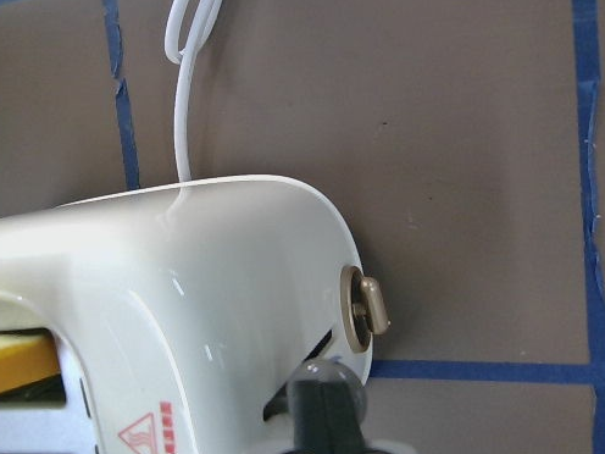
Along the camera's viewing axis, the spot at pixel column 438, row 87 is 10.9 inches out.
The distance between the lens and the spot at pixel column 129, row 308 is 6.3 inches.
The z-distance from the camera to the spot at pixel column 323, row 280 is 9.4 inches.
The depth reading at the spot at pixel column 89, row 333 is 6.4 inches.
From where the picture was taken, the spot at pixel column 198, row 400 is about 6.2 inches away.
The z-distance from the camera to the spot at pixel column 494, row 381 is 11.5 inches.
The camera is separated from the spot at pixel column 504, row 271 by 11.1 inches.
